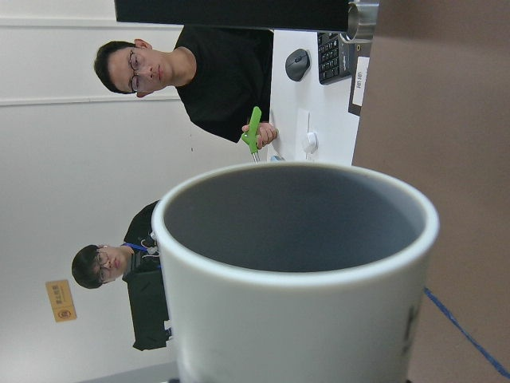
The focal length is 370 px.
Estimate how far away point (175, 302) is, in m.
0.099
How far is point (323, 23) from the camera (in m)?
0.526
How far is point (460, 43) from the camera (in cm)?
39.4
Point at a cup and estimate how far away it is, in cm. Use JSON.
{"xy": [295, 261], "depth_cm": 15.4}
